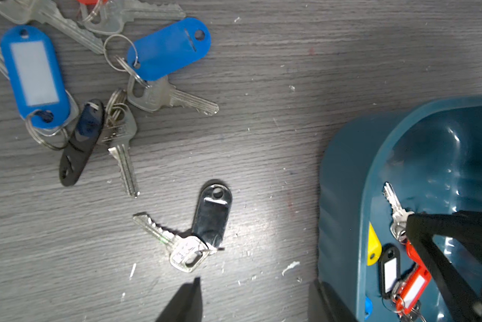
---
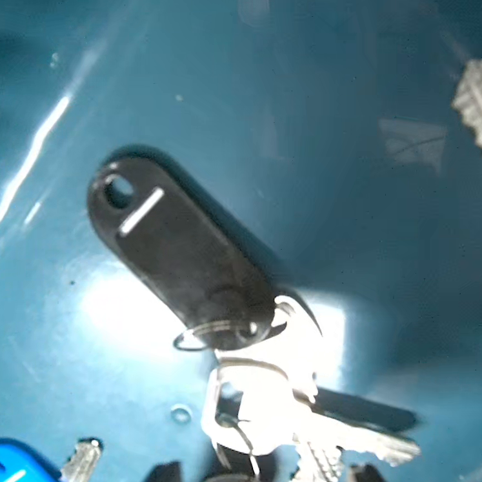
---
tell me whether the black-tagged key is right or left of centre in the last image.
left
